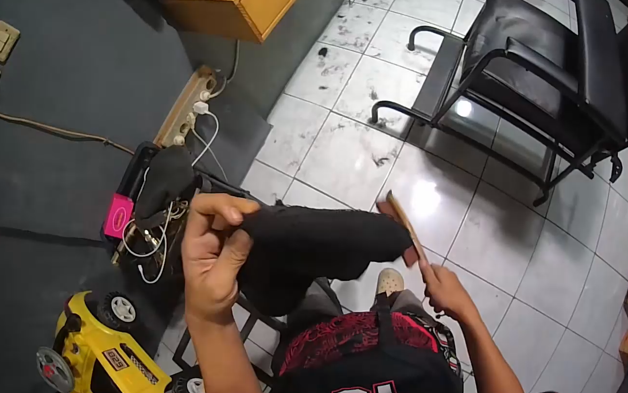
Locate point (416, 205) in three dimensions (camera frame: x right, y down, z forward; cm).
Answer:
(45.4, 3.9, 126.5)

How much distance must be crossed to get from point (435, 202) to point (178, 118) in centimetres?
108.0

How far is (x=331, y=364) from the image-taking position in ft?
1.227

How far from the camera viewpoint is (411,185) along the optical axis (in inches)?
49.77

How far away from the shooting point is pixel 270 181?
1476mm

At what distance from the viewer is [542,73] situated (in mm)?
524

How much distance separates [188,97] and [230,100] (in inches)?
11.87

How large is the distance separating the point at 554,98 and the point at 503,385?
78.6 centimetres

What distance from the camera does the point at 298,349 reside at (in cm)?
47.9

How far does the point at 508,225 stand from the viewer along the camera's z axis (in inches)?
43.34

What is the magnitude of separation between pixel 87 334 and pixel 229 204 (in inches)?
31.85

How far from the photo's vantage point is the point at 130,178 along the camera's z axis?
2.784 feet

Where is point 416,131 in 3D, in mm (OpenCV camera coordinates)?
(469, -297, 1290)

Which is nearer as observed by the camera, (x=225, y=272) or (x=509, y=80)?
(x=225, y=272)

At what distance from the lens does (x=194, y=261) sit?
0.226m

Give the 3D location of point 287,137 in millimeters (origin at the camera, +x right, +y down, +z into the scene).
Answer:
(-132, -297, 1473)

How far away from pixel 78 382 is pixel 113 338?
31.4cm

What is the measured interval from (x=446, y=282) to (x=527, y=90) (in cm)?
63.4

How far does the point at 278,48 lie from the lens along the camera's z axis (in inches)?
52.64
